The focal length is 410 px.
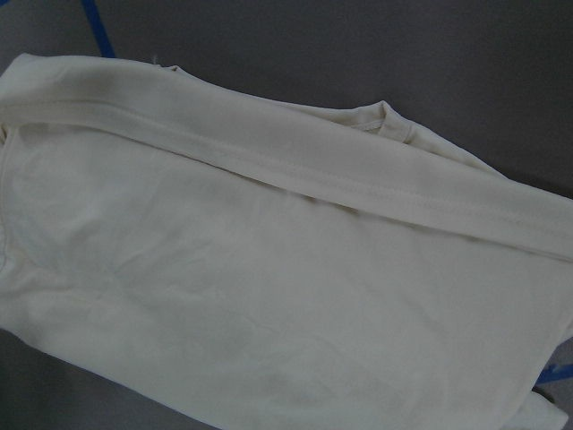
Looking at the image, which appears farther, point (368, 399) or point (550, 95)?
point (368, 399)

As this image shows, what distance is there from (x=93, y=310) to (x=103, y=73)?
7.33 inches

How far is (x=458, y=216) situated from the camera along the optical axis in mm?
281

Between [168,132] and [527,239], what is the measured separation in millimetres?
261

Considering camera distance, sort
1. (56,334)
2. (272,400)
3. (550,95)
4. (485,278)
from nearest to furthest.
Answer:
1. (550,95)
2. (485,278)
3. (272,400)
4. (56,334)

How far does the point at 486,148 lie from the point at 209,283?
0.719 feet

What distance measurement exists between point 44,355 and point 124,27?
0.290 meters

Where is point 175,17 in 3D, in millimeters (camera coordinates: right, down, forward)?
(-79, -139, 292)

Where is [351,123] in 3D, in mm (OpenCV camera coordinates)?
(44, -62, 284)

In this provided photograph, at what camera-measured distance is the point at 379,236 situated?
295 millimetres

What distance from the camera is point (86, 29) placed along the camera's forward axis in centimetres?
30.5

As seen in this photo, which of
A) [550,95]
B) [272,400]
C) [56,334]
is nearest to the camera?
[550,95]

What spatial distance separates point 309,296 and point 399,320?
0.222 feet

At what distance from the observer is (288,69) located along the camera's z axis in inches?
11.22

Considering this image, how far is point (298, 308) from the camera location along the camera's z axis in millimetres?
308

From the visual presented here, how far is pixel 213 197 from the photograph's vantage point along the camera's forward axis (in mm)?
307

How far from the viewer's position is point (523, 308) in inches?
11.23

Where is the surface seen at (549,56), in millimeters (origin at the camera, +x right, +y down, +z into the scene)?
(163, -98, 256)

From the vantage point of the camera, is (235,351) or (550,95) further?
(235,351)

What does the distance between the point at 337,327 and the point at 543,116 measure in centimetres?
19.8

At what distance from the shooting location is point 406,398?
0.299m

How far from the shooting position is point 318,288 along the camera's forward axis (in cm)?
30.6
